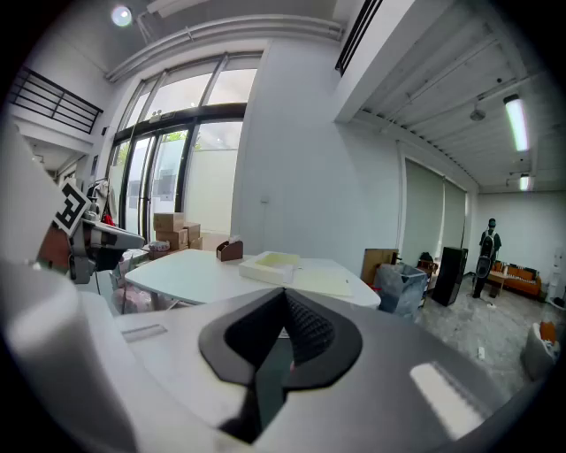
- the depth at pixel x=217, y=232?
- 6.0 ft.
- Distance between pixel x=331, y=145 and pixel x=302, y=165 please
- 1.6 ft.
- Camera-to-pixel x=184, y=295 range?
- 1.3 ft.
- Which lies at a shorter distance from the camera: pixel x=240, y=257 or pixel x=302, y=165?
- Pixel x=240, y=257.
- Can you tell how far pixel x=319, y=274 is from the camera?
- 2.3 ft.
- how far is it pixel x=217, y=232 to pixel x=184, y=295
- 5.1 ft.
- Camera distance of pixel x=331, y=145?
- 4.9 ft.
- If you measured straight from pixel x=240, y=257 to pixel x=319, y=274 with a ruler, what would you get?
- 1.7 ft.
